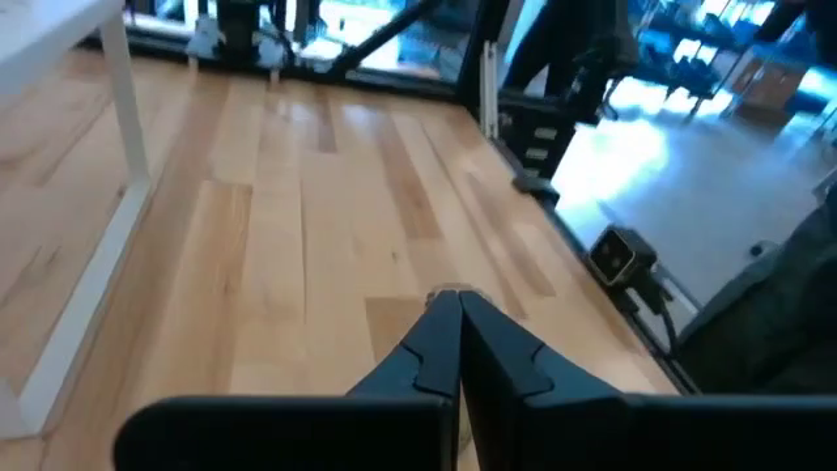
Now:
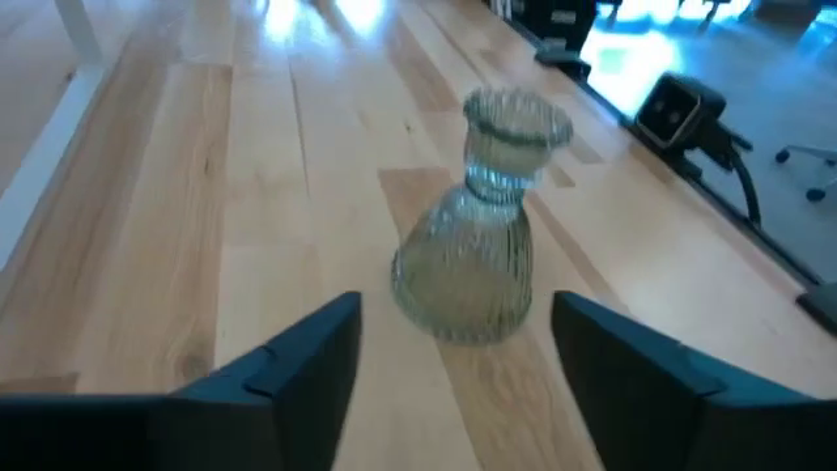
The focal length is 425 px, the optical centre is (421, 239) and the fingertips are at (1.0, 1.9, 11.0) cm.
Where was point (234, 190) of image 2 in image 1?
[246, 314]
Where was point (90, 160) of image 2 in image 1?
[133, 279]
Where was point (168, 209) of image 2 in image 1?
[192, 331]
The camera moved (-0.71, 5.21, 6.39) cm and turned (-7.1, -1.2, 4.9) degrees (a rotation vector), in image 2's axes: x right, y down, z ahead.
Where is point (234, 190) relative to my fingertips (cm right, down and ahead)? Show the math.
Match in image 1: (246, 314)
Lens distortion: small
Corrected for the turn = (246, 314) rotated by (7.1, 1.2, -4.9) degrees = (264, 274)
Shift in y = 274 − 190 = 84 px
Pixels from centre = 274 − 239 = 35 px
Depth = (focal length × move down − pixels from centre × move ahead) / shift = (425 × 5.21 − 35 × 6.39) / 84 = (2214.25 − 223.65) / 84 = 1990.6 / 84 = 23.7 cm
Right of the camera = (x − centre x) × depth / focal length = (234 − 421) × 23.7 / 425 = -10.4 cm
Down from the camera = (y − centre y) × depth / focal length = (190 − 239) × 23.7 / 425 = -2.7 cm
From the fingertips = (right, down, depth) − fingertips = (-10.4, -2.7, 23.7) − (1.0, 1.9, 11.0) = (-11.4, -4.6, 12.7) cm
Between the fingers? no
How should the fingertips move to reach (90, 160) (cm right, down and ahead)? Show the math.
Match in image 1: (133, 279)
Lens distortion: small
Corrected for the turn = (133, 279) rotated by (7.1, 1.2, -4.9) degrees = (150, 250)
Shift in y = 250 − 160 = 90 px
Pixels from centre = 250 − 239 = 11 px
Depth = (focal length × move down − pixels from centre × move ahead) / shift = (425 × 5.21 − 11 × 6.39) / 90 = (2214.25 − 70.29) / 90 = 2143.96 / 90 = 23.8 cm
Right of the camera ≈ -18.8 cm
Down from the camera ≈ -4.5 cm
From the fingertips = (right, down, depth) − fingertips = (-18.8, -4.5, 23.8) − (1.0, 1.9, 11.0) = (-19.8, -6.4, 12.8) cm
Between the fingers? no
